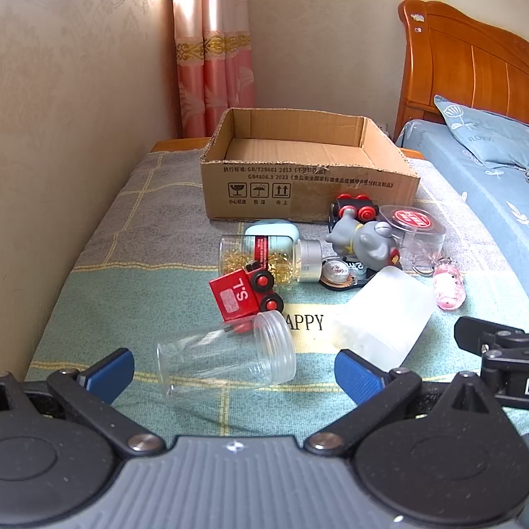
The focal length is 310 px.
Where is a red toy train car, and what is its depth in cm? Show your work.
Pixel: (242, 296)
Edge pixels: (219, 306), (274, 283)
Size in the image = √((274 - 219)² + (306 - 283)²) = 60 px
True size ≈ 4.7 cm
Depth = focal length · true size / size in the image = 310 · 4.7 / 60 = 24.3 cm
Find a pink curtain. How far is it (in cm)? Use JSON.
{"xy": [213, 66], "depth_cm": 63.0}
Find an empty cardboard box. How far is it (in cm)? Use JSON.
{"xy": [305, 166], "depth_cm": 30.3}
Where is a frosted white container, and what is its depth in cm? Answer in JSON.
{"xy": [383, 319], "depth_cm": 21.2}
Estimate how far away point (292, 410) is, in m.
0.21
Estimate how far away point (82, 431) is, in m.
0.06
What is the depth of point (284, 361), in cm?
19.4
